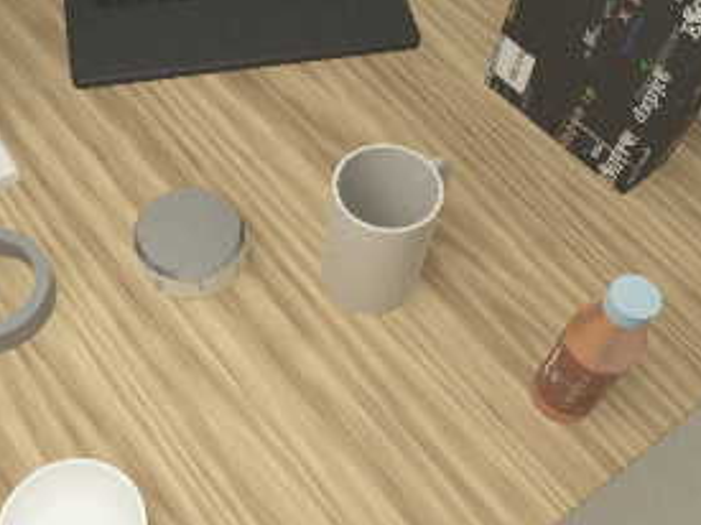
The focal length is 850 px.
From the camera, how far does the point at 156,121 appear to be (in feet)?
2.409

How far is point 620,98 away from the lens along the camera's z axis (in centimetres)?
68.2

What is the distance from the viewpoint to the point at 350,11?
31.97 inches

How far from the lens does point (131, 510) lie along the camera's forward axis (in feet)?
1.754

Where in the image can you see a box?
(628,8)

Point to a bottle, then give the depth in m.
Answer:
(595, 350), 0.534 m

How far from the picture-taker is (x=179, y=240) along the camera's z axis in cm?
62.7

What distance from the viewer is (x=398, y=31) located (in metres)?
0.803

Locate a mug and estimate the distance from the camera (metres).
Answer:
(388,200), 0.645 metres

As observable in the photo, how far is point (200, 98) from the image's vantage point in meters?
0.753
